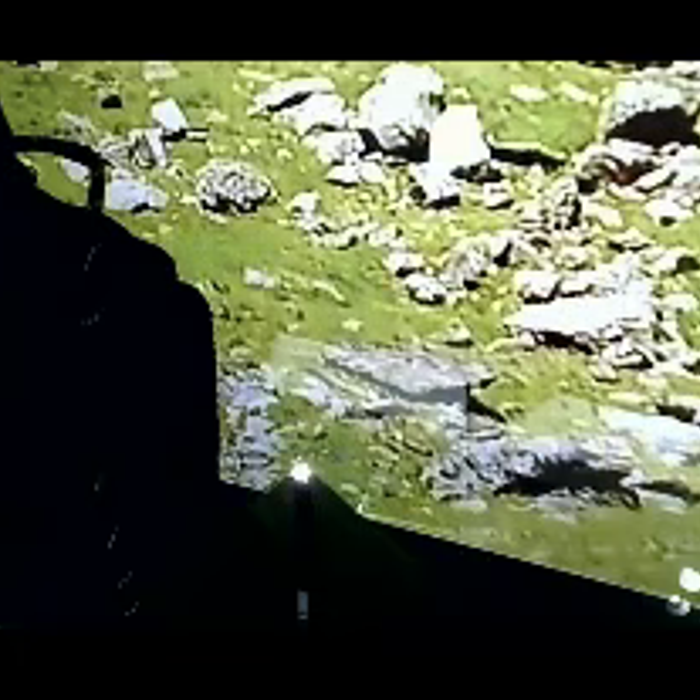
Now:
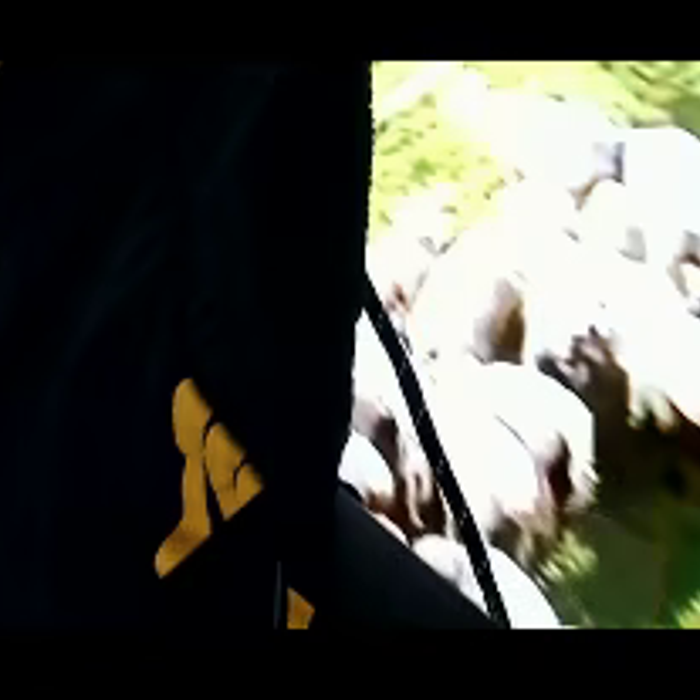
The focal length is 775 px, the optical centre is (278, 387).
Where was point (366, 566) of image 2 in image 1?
on the gripper
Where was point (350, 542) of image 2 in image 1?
on the gripper
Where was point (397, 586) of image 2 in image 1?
on the gripper
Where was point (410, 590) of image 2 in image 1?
on the gripper
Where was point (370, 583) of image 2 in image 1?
on the gripper
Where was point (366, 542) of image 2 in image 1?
on the gripper
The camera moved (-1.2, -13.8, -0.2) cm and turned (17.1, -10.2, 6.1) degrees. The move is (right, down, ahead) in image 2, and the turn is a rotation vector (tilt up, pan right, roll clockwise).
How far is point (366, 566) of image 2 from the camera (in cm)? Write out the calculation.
Match in image 1: it moves with the camera, so can't triangulate
Depth by eye ≈ 12.1 cm
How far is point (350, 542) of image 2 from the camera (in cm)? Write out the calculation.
Match in image 1: it moves with the camera, so can't triangulate
Depth by eye ≈ 13.1 cm
